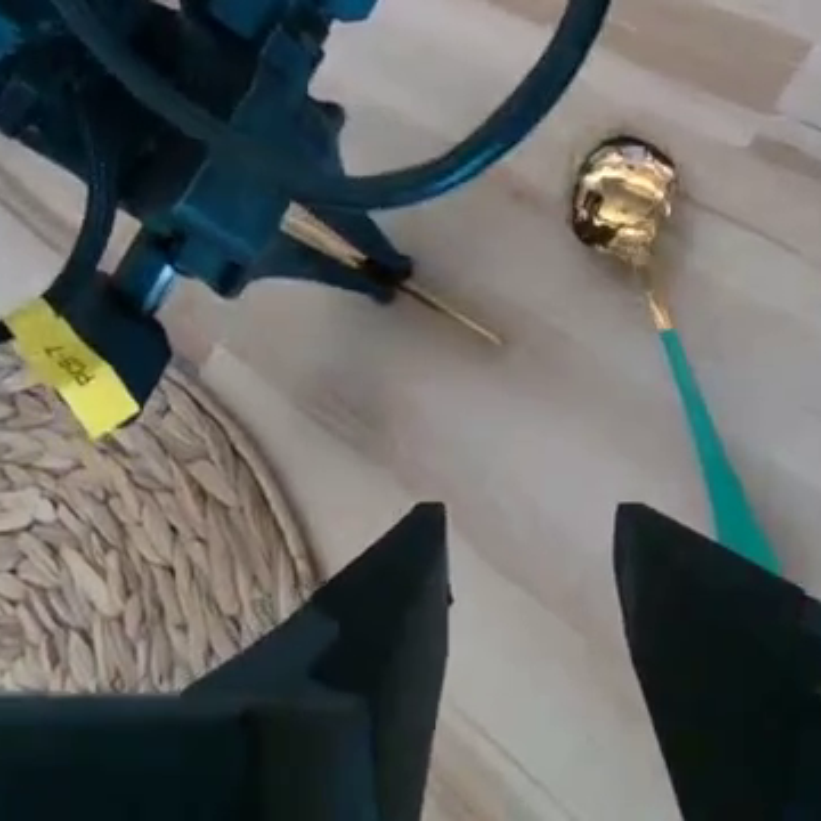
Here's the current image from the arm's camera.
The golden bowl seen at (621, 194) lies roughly 198mm from the fingertips.
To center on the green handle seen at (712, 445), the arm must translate right.
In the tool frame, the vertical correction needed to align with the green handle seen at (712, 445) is 43mm down.
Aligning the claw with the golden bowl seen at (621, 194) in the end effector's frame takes 46mm right and 35mm up.
